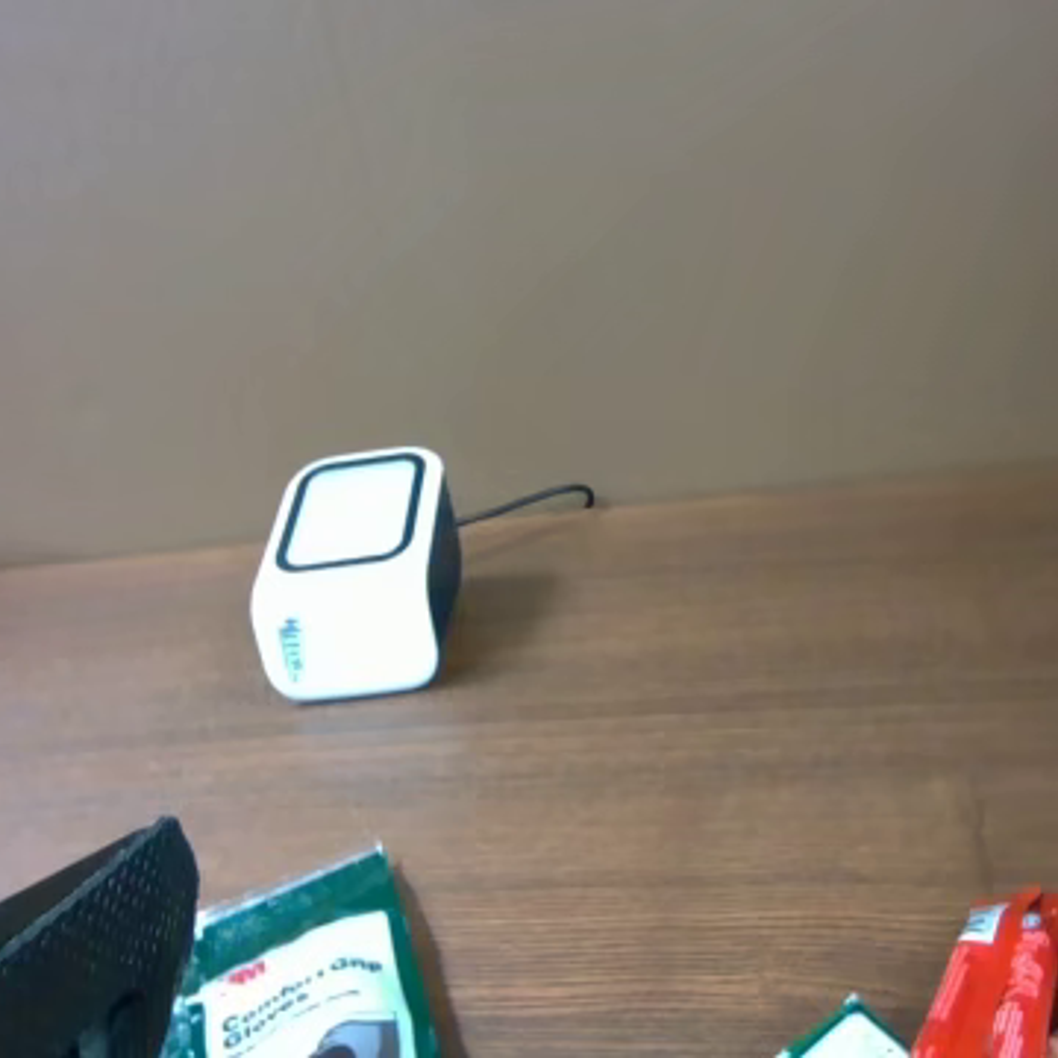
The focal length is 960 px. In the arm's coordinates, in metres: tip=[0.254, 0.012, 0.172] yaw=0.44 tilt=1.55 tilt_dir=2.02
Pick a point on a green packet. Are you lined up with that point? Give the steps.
Green packet: at (301, 983)
Spot straight below the gripper: below the picture
Error right in the picture ≈ -0.134 m
Error up in the picture ≈ 0.131 m
Picture right, in the arm's axes = (cos(yaw), sin(yaw)) = (cos(0.44), sin(0.44)) = (0.905, 0.426)
Picture up, in the arm's axes = (-sin(yaw), cos(yaw)) = (-0.426, 0.905)
Move = error right · picture right + error up · picture up = -0.134 · (0.905, 0.426) + 0.131 · (-0.426, 0.905) = (-0.177, 0.061) m
Target = tip + move = (0.254, 0.012) + (-0.177, 0.061) = (0.077, 0.073) m
Length of the move = √((-0.177)² + 0.061²) = 0.187 m
Lined up (within 0.02 m)? 0.187 ≥ 0.02, so no
